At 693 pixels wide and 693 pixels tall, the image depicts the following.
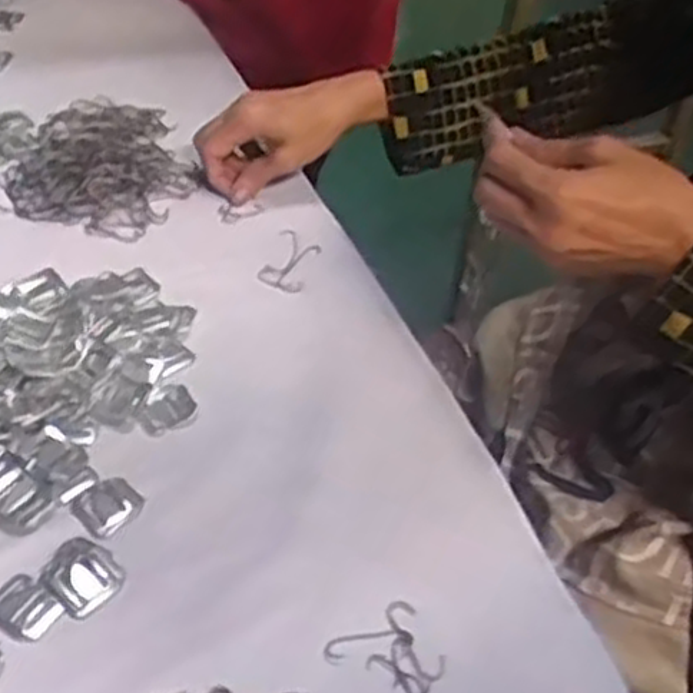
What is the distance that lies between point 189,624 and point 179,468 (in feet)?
0.342

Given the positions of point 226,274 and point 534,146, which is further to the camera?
point 226,274

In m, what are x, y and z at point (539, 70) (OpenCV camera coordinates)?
(0.145, -0.208, 0.779)

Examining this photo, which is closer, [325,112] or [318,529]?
[318,529]

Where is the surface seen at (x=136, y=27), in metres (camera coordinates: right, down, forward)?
(-0.200, -0.304, 0.970)

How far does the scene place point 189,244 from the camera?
74.5 centimetres

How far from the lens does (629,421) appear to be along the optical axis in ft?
2.422

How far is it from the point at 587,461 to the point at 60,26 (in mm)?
625

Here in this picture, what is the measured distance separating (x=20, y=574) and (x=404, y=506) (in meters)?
0.215

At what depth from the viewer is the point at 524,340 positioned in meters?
0.833

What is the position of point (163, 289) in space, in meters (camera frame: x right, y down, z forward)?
(-0.127, -0.039, 0.709)

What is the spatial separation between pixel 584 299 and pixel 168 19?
0.487m

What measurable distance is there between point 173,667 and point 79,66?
605mm

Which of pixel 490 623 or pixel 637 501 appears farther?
pixel 637 501

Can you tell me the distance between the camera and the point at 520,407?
2.658 feet

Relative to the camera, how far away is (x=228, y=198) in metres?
0.784

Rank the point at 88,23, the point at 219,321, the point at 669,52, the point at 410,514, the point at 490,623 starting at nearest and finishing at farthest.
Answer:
the point at 490,623 < the point at 410,514 < the point at 219,321 < the point at 669,52 < the point at 88,23

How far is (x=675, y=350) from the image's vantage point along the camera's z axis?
566 millimetres

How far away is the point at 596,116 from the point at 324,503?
41.5 centimetres

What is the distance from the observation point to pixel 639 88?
80.5cm

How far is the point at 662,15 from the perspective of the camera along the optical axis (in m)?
0.763

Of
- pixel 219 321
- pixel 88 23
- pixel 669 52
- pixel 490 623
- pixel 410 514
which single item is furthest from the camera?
pixel 88 23

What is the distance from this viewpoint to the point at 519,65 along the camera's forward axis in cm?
78.5
